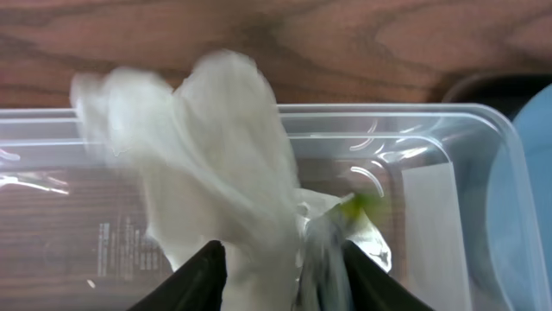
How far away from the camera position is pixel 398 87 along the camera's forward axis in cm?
22.0

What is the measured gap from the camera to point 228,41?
8.55 inches

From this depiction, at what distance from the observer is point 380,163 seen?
20.5 cm

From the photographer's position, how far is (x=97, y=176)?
19.4cm

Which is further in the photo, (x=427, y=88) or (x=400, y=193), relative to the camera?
(x=427, y=88)

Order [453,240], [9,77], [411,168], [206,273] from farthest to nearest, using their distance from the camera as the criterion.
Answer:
1. [9,77]
2. [411,168]
3. [453,240]
4. [206,273]

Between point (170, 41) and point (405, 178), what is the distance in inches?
7.93

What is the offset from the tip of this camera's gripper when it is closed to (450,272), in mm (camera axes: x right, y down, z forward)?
(91, 27, 50)

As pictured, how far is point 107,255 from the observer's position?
187mm

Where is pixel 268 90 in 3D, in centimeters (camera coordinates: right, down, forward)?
(-0.7, -5.0, 21.3)

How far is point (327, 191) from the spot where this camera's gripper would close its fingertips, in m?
0.11

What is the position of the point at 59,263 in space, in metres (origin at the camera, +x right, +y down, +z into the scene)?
(-0.146, 0.071, 0.185)

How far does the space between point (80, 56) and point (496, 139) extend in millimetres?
266

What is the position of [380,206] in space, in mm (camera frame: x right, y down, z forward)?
(75, 36, 203)

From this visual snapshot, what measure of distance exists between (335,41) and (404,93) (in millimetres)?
69

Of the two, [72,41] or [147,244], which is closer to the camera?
[147,244]

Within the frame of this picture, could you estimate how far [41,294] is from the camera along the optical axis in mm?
182

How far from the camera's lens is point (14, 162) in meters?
0.18

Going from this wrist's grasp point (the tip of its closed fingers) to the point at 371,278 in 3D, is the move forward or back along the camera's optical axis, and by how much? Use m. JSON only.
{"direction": "back", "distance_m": 0.028}

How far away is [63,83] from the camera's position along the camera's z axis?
0.672 feet

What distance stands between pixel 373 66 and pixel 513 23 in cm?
13.0

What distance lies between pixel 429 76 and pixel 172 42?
7.99 inches

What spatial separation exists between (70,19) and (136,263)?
189 mm

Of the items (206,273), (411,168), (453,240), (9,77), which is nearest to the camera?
(206,273)

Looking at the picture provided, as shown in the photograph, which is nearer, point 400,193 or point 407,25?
point 400,193

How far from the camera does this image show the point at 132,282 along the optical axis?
0.18 metres

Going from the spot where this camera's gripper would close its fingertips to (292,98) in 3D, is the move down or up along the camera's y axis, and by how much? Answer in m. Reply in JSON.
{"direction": "up", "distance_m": 0.078}
